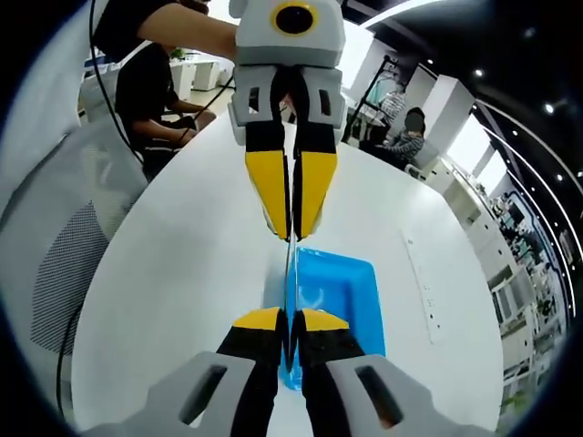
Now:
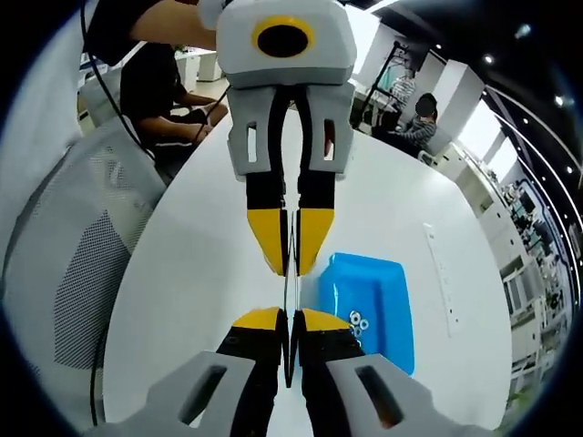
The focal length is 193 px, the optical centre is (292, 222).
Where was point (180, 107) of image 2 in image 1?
[171, 114]
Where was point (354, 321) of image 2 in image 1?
hidden
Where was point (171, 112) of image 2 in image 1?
[162, 117]
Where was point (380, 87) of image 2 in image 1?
[368, 101]
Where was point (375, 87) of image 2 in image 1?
[364, 101]
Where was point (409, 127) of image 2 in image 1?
[397, 140]
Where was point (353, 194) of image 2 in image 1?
[329, 199]
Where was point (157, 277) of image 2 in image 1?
[131, 264]
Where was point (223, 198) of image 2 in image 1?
[200, 197]
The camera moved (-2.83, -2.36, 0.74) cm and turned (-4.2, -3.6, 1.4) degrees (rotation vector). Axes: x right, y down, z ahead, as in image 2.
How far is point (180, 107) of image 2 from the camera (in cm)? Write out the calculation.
Same point in image 1: (171, 114)
Lens distortion: too large to triangulate
Depth by eye ≈ 73.7 cm
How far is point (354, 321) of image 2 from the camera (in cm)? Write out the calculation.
Same point in image 1: hidden, so can't triangulate
Depth by eye ≈ 22.7 cm
